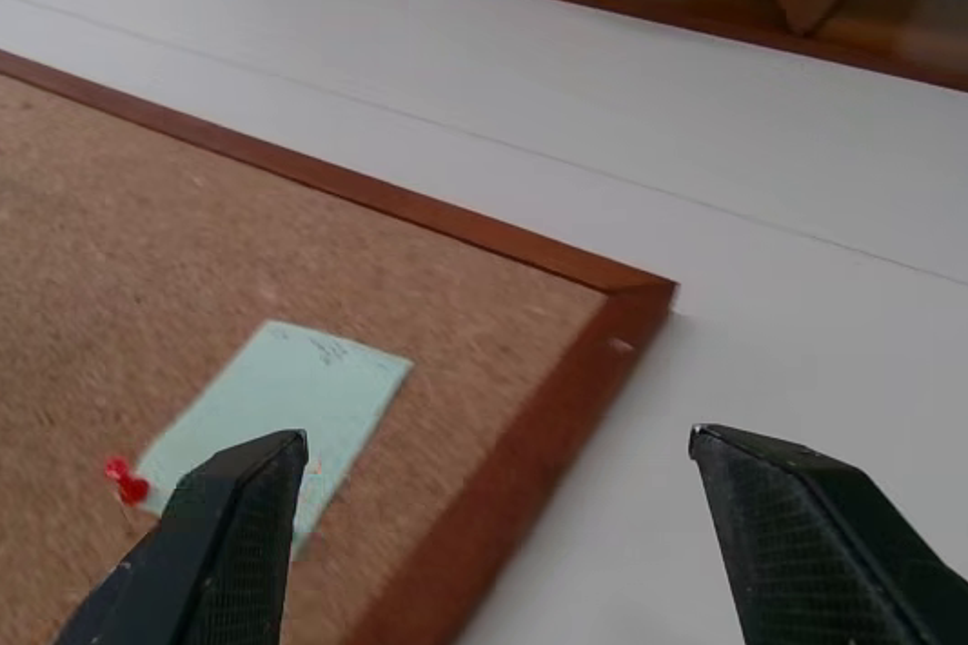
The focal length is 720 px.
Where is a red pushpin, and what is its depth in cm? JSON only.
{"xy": [133, 487], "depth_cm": 17.4}
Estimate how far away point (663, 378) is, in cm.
22.0
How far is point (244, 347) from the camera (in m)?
0.22
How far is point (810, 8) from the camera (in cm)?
40.7
